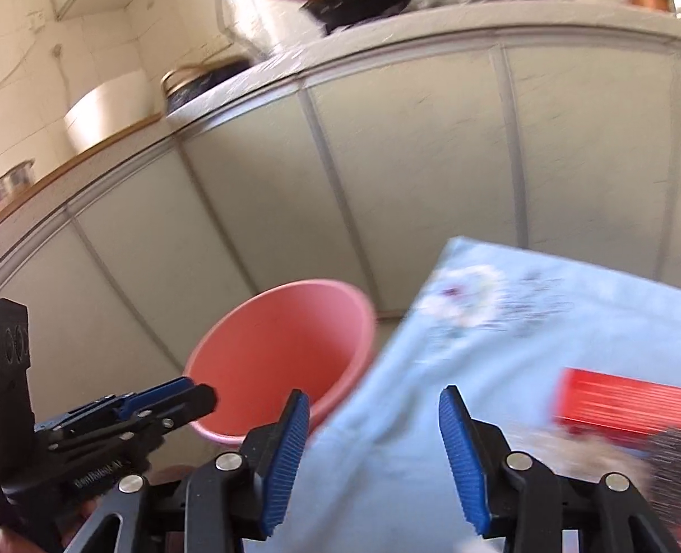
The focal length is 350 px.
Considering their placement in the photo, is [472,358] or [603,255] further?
[603,255]

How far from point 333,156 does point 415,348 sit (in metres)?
0.555

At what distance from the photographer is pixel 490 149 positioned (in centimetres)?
61.6

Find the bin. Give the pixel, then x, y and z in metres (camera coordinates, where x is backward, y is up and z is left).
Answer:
(283,353), at (-0.466, -0.105, 0.080)

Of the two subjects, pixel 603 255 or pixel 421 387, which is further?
pixel 603 255

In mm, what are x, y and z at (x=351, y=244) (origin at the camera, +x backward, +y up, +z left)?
(-861, 81, -26)

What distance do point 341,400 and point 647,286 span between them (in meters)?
0.301

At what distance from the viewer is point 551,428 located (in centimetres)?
18.9

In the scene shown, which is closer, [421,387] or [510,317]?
[421,387]

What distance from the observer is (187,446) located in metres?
0.733

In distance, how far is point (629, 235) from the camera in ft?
1.960

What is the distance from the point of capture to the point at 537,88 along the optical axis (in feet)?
1.664

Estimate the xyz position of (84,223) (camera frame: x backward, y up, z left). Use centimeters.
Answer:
(-55.7, 12.0, 52.4)

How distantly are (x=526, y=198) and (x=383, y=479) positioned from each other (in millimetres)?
655

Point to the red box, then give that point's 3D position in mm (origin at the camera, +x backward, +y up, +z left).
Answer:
(642, 403), at (-148, -78, -194)

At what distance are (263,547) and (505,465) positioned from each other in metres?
0.205

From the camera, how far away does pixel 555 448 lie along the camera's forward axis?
14.5cm

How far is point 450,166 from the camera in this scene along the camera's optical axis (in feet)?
2.188

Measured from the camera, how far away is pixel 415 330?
303mm
